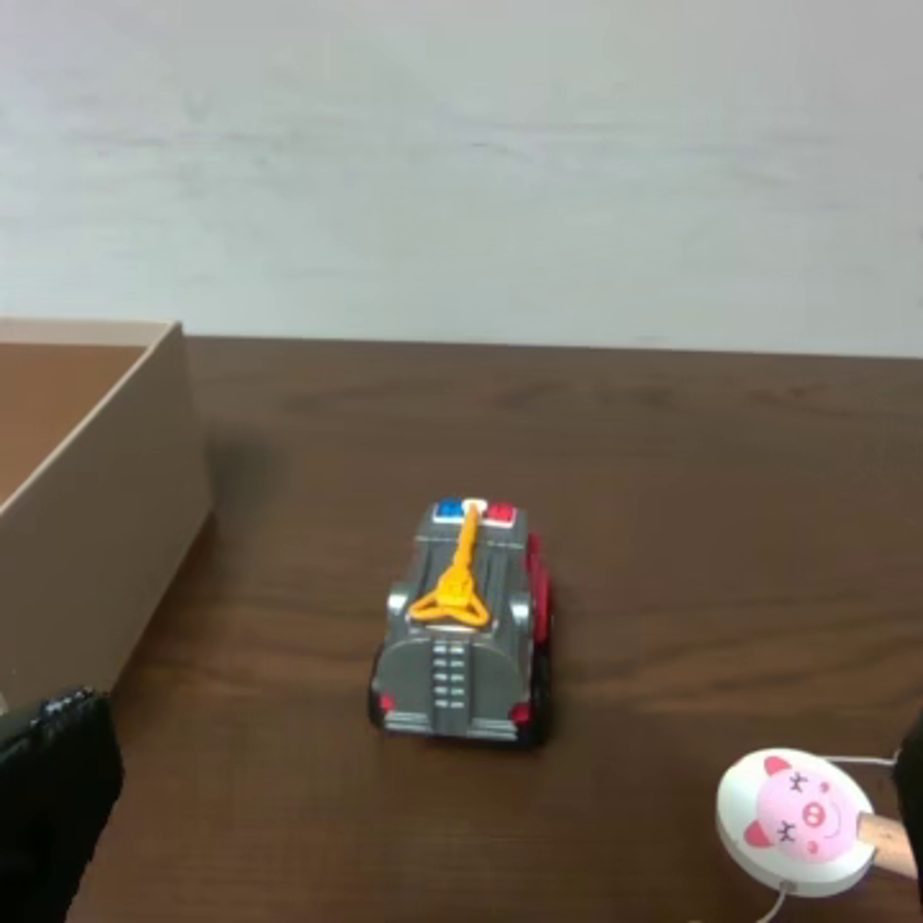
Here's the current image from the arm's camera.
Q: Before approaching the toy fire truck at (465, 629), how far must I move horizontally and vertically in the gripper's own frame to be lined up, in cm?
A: Left by 1.3 centimetres, down by 9.5 centimetres.
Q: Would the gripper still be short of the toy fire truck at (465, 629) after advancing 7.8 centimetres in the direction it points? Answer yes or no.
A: Yes.
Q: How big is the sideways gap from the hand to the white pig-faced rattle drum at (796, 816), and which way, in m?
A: Right by 0.093 metres.
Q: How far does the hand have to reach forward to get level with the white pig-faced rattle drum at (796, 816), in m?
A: 0.120 metres.
